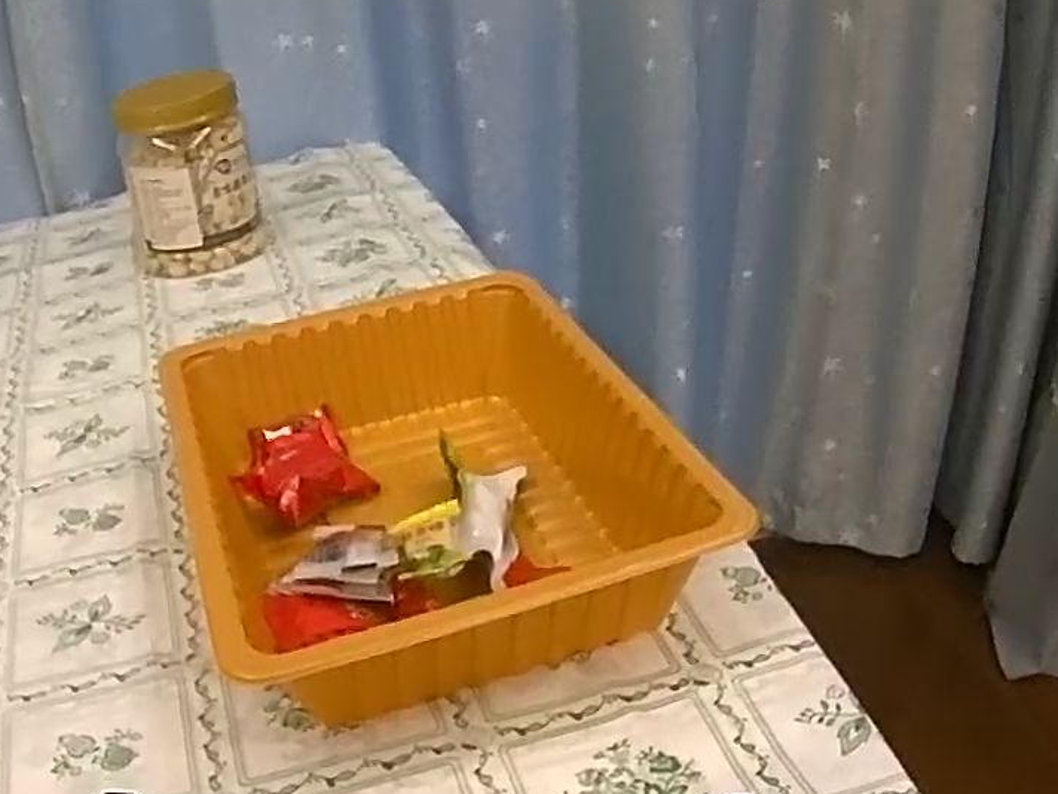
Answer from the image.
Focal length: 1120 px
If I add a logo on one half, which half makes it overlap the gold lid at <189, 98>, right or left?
Left
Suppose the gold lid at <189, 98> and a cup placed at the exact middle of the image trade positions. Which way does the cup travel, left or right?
Left
